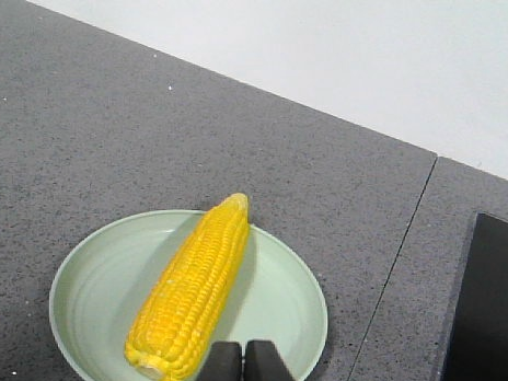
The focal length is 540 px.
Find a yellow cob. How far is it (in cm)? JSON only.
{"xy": [175, 322], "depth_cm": 34.0}
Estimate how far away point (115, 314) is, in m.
0.386
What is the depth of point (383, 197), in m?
0.570
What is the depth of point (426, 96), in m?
0.630
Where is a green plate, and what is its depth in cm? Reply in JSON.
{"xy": [105, 279], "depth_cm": 40.5}
